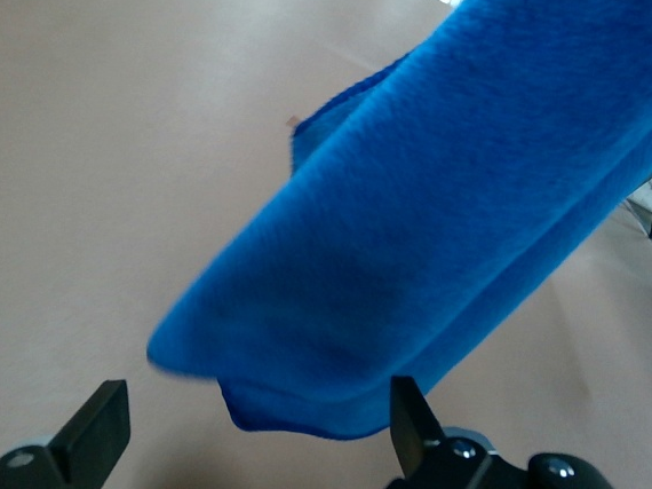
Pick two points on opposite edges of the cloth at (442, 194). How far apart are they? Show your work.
True size ~ 11.3 cm
Opposite edges: (344, 91), (533, 289)
Size in the image = sqrt((533 - 344)**2 + (289 - 91)**2) = 274 px
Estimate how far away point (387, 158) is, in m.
0.154
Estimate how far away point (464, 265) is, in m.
0.164
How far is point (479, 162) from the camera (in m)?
0.151
